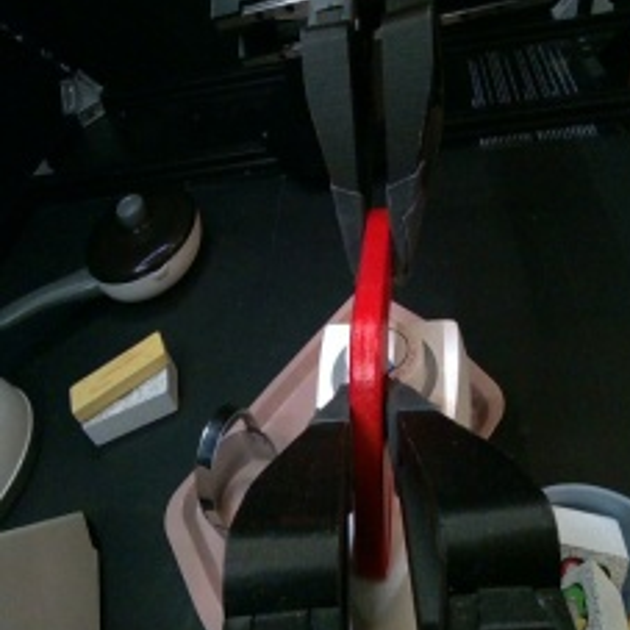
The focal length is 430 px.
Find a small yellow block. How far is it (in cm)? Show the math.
Position in the image: (131, 367)
Endpoints: (109, 364), (126, 389)
Span in the image = √((126 − 109)² + (389 − 364)²) = 30 px
True span ≈ 2.1 cm
Depth = focal length × true span ÷ span in the image = 430 × 2.1 ÷ 30 = 30.1 cm
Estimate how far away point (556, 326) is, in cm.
29.8
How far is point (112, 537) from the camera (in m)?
0.274
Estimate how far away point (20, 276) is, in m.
0.434
